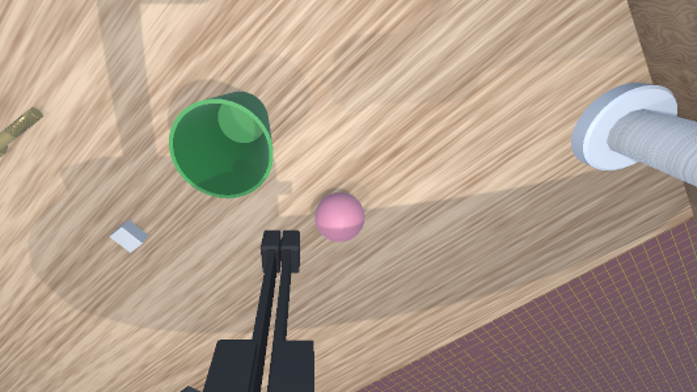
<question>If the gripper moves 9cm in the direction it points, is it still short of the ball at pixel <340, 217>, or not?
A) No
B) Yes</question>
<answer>B</answer>
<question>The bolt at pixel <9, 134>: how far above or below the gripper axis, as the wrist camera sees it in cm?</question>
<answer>0.7cm up</answer>
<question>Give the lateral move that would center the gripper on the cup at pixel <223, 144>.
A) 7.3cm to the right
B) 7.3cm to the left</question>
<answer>B</answer>
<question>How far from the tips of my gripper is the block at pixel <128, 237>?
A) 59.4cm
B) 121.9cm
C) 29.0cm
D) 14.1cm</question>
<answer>C</answer>
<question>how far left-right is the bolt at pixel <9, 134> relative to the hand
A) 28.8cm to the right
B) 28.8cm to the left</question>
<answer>B</answer>
